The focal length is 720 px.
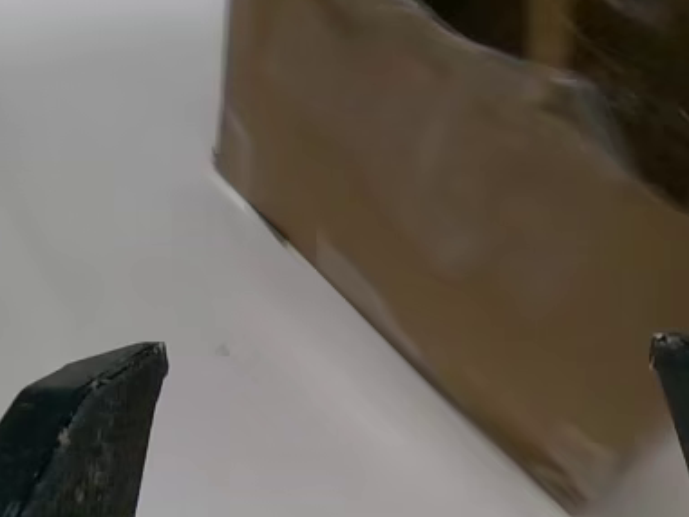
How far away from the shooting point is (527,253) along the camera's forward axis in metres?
0.196

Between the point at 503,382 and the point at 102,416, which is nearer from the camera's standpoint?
the point at 102,416

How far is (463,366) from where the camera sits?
23.2cm

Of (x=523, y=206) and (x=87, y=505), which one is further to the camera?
(x=523, y=206)

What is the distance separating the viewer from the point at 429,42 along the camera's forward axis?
0.635 ft

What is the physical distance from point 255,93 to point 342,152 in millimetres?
45

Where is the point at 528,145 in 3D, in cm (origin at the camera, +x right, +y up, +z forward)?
(4.7, 2.9, 18.3)

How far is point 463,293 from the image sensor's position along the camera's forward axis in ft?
0.719

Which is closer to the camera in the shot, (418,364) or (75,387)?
(75,387)

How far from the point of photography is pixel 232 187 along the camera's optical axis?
0.974ft

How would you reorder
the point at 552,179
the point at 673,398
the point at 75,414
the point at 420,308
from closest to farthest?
1. the point at 75,414
2. the point at 673,398
3. the point at 552,179
4. the point at 420,308

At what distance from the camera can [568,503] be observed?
22.0 centimetres

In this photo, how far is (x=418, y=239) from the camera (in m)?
0.225

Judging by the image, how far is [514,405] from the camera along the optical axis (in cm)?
22.1

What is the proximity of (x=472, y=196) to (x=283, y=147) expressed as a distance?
0.277 feet

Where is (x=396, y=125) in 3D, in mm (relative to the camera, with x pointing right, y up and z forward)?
(16, 39, 213)

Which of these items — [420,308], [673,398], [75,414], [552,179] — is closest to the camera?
[75,414]

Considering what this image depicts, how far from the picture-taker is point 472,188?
20.1 centimetres

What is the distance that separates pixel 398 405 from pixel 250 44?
134mm

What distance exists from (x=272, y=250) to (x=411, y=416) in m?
0.086

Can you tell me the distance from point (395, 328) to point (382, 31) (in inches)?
3.95

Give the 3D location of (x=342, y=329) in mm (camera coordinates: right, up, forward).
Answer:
(-1, -26, 257)
